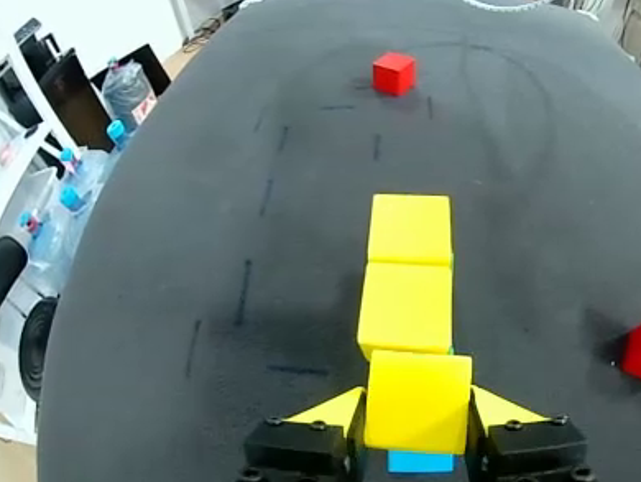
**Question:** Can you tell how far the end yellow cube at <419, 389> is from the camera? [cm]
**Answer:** About 9.3 cm.

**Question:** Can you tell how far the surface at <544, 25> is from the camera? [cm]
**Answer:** About 38.1 cm.

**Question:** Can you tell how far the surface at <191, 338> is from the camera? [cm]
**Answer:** About 22.2 cm.

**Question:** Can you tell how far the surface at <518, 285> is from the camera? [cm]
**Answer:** About 19.3 cm.

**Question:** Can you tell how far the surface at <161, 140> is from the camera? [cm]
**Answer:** About 35.2 cm.

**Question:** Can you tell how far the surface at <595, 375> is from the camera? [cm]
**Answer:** About 14.9 cm.

